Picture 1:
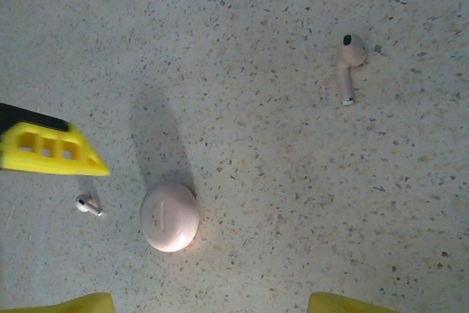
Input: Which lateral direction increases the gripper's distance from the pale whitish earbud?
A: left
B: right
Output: A
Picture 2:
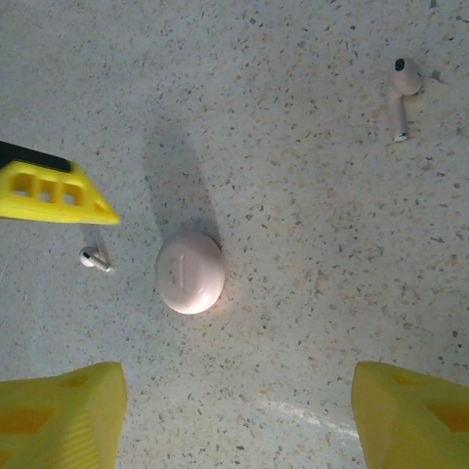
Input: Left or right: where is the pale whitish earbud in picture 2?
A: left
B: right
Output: B
